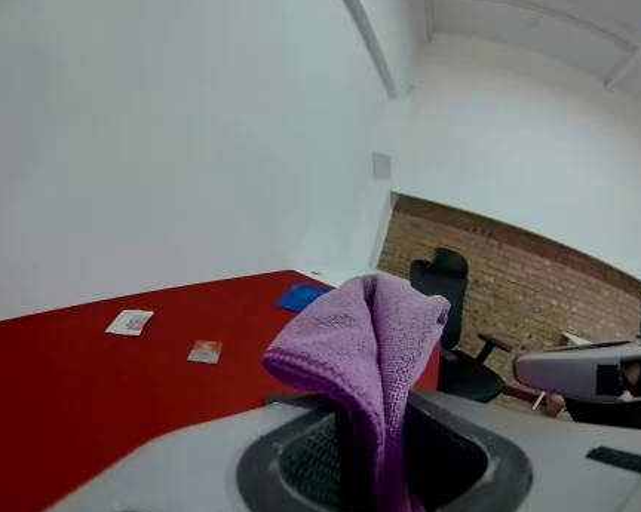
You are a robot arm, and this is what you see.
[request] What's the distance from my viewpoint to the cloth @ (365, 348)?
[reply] approximately 9.5 cm
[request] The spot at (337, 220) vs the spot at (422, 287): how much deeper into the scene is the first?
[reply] approximately 22.1 cm
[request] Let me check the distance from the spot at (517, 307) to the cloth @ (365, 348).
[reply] approximately 210.4 cm
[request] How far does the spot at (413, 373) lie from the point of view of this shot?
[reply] approximately 8.9 cm
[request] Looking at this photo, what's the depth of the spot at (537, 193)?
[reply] approximately 120.2 cm
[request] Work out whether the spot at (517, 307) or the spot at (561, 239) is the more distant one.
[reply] the spot at (517, 307)
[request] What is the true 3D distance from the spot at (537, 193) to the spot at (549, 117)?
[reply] approximately 71.0 cm
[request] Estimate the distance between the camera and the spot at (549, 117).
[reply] approximately 109.0 cm
